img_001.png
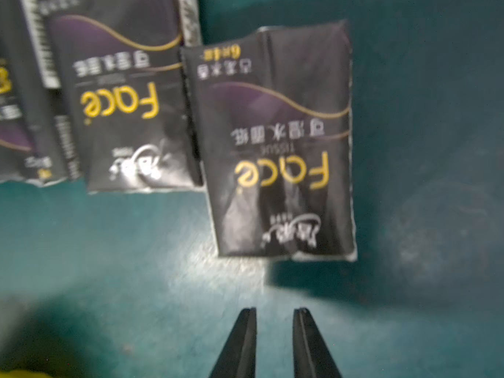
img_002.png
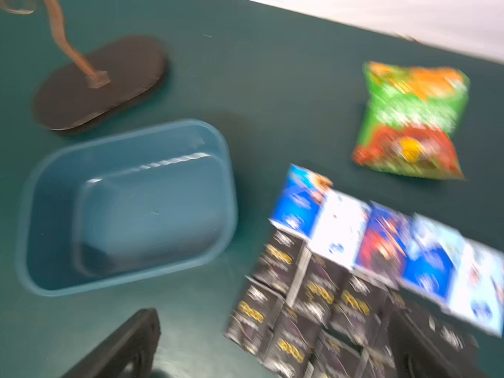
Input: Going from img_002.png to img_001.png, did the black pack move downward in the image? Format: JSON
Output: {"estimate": "no"}
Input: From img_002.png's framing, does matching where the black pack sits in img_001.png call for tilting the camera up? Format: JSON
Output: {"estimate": "no"}
